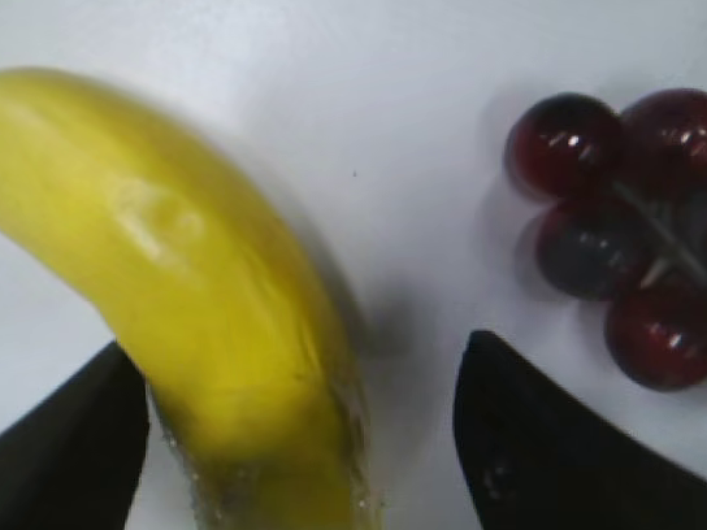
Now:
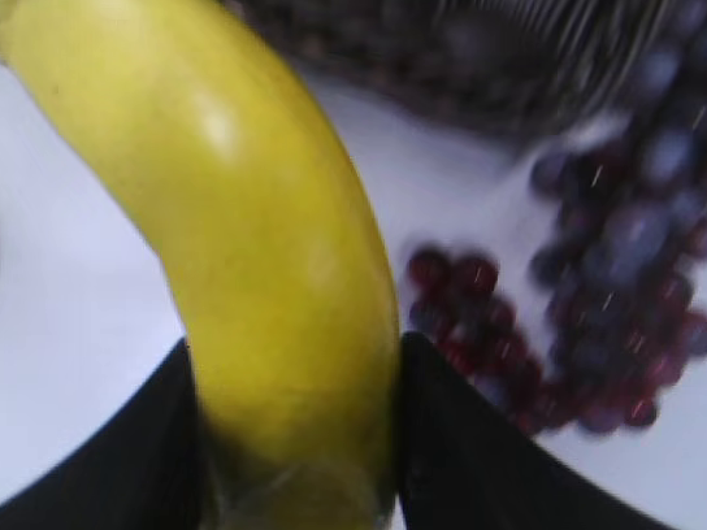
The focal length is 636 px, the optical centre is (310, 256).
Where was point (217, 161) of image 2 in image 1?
moved
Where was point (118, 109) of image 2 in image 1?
moved
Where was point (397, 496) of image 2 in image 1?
on the gripper
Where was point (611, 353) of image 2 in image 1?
out of view
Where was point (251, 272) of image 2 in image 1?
moved
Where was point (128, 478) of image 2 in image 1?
on the gripper
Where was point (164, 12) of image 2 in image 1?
moved
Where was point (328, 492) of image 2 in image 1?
moved
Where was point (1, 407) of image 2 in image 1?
out of view
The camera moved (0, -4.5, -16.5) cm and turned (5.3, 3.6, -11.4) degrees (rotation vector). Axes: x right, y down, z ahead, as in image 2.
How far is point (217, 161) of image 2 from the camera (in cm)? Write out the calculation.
Same point in image 1: it moved, so can't triangulate
Depth: about 8.2 cm
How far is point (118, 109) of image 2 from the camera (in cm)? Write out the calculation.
Same point in image 1: it moved, so can't triangulate
Depth: about 8.3 cm
